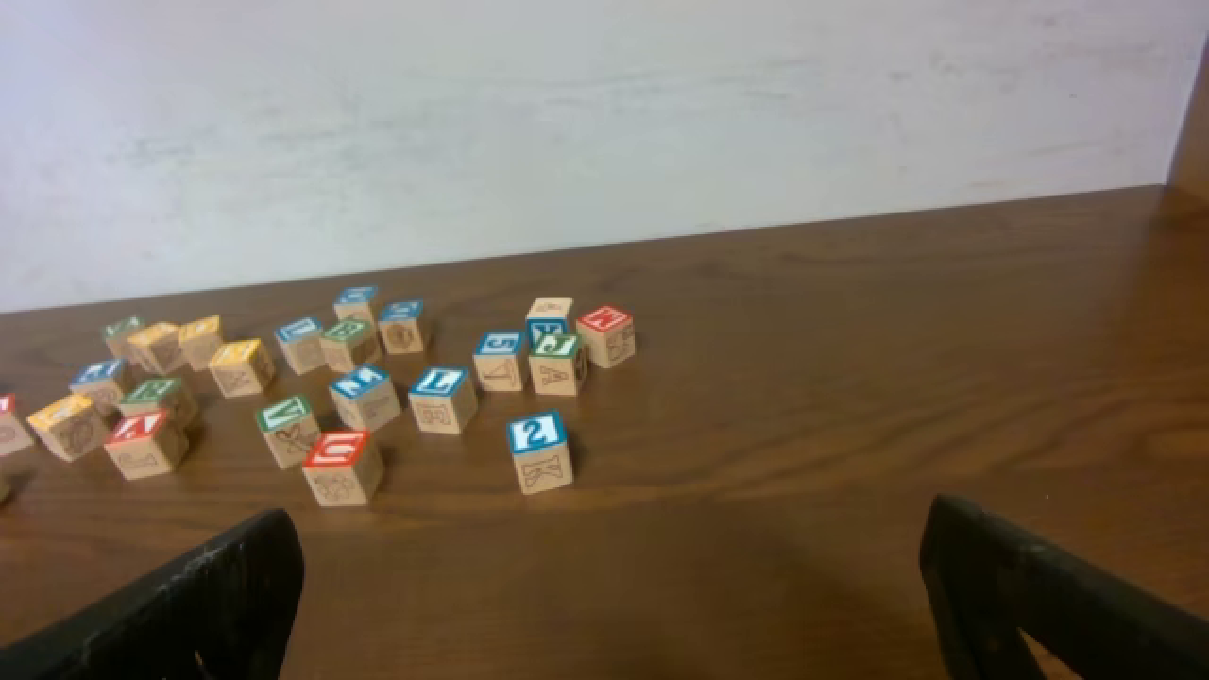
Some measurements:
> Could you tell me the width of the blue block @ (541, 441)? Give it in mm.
30 mm.
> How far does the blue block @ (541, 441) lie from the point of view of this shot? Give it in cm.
32.7 cm.
